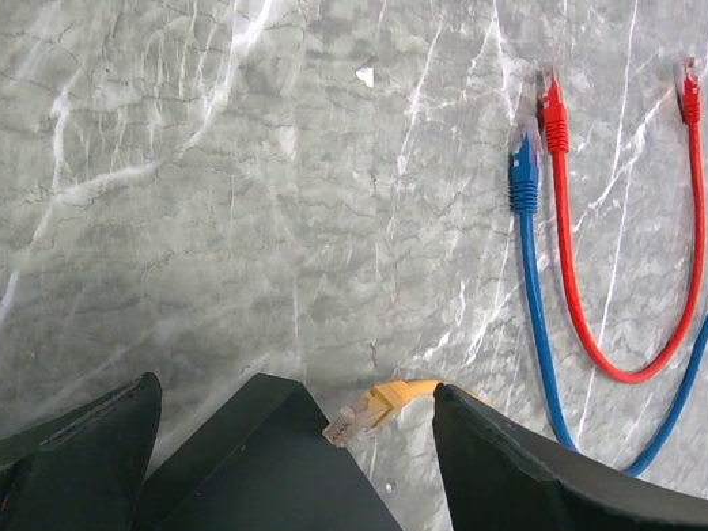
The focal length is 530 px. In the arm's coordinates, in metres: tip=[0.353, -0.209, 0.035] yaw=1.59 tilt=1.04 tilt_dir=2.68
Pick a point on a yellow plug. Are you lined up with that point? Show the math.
Yellow plug: at (385, 399)
Where the gripper would land if it went straight down: (289, 392)
Error right in the picture ≈ 0.033 m
Error up in the picture ≈ -0.005 m
Picture right, in the arm's axes = (cos(yaw), sin(yaw)) = (cos(1.59), sin(1.59)) = (-0.019, 1.000)
Picture up, in the arm's axes = (-sin(yaw), cos(yaw)) = (-1.000, -0.019)
Move = error right * picture right + error up * picture up = 0.033 * (-0.019, 1.000) + (-0.005) * (-1.000, -0.019) = (0.004, 0.033) m
Target = tip + move = (0.353, -0.209) + (0.004, 0.033) = (0.357, -0.176) m
Length of the move = sqrt(0.004^2 + 0.033^2) = 0.033 m
Lined up (within 0.02 m)? 0.033 >= 0.02, so no
